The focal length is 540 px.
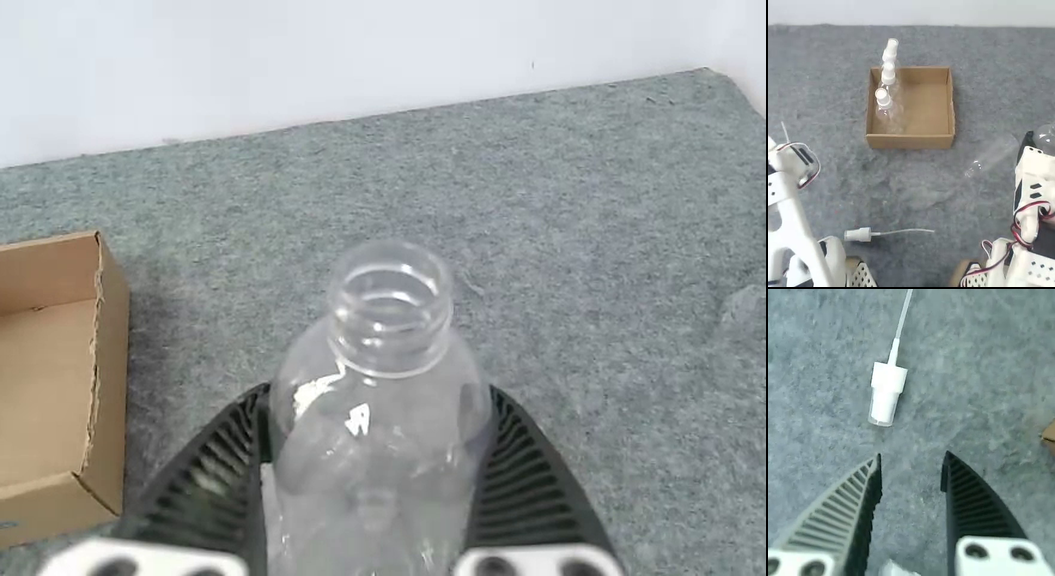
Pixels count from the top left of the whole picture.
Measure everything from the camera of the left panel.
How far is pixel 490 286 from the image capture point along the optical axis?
16.58 inches

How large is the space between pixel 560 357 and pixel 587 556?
0.31 meters

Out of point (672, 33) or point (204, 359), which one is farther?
point (672, 33)

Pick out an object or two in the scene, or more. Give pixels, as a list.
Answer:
- clear bottle [383,360]

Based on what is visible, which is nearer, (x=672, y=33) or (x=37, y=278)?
(x=37, y=278)

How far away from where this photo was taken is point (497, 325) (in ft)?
1.30

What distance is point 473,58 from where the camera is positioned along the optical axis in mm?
539

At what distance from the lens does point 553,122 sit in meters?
0.53

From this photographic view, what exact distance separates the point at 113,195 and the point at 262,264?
0.575ft

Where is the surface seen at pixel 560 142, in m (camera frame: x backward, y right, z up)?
(-0.513, 0.172, 0.136)

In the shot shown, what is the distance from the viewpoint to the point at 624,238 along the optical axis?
44.4cm

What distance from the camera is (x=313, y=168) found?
0.50 metres

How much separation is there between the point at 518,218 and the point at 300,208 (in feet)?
0.62

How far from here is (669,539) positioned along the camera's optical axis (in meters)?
0.30

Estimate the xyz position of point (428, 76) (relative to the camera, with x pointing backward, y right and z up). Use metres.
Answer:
(-0.547, 0.051, 0.210)

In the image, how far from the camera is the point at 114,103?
503mm

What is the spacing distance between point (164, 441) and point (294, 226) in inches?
7.72
